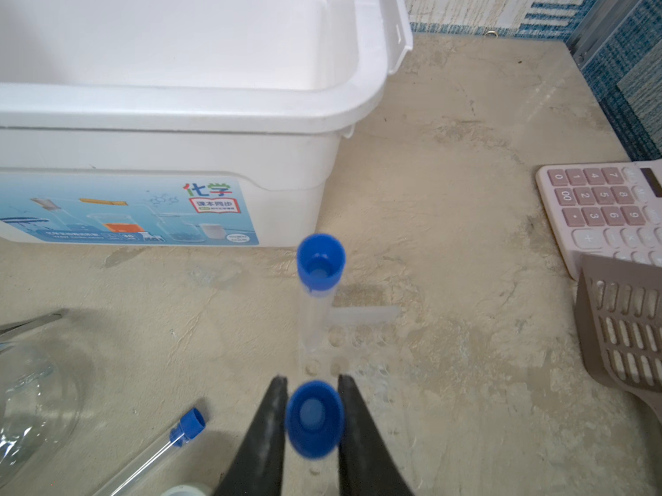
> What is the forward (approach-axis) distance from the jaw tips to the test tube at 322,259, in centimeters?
2.4cm.
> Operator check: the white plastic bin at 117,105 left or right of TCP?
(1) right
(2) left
(2)
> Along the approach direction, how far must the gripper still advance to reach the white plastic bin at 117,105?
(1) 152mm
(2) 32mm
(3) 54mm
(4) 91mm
(3)
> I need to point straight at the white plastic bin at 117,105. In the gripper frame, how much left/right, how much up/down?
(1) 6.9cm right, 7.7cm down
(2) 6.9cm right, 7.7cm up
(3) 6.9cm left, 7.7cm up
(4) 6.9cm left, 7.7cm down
(3)
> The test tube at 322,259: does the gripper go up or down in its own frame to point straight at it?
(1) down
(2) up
(2)
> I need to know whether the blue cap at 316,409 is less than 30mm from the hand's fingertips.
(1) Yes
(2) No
(1)
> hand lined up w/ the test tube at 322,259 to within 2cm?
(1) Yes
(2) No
(2)
